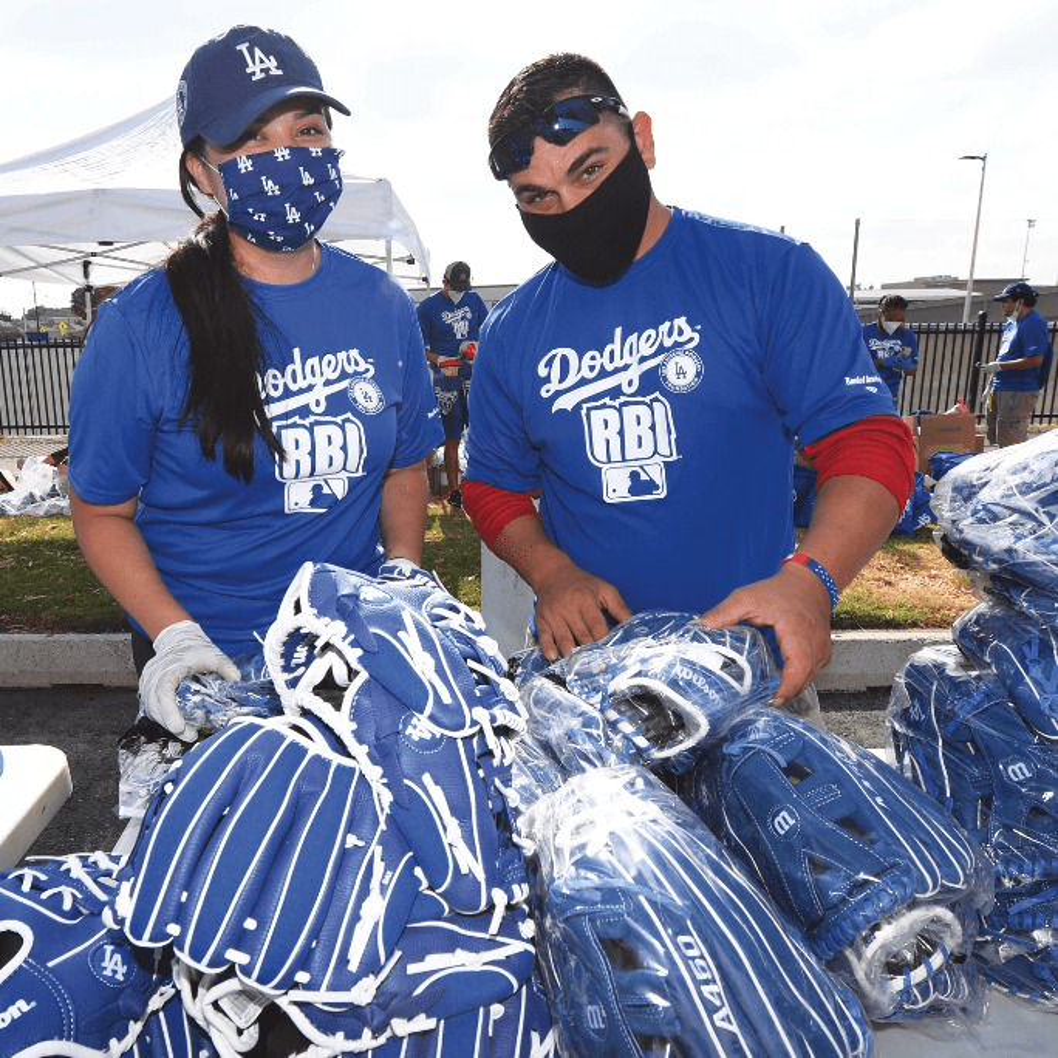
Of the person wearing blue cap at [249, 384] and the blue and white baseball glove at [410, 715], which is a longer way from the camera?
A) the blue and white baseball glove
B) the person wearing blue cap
B

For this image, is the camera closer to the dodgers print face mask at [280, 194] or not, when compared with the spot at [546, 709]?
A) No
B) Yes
A

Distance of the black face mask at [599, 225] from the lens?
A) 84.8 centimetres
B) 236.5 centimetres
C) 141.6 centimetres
C

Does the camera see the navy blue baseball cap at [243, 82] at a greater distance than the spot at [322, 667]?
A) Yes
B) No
A

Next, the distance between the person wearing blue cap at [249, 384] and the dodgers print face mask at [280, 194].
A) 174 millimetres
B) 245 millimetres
B

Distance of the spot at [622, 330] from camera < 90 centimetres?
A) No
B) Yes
A

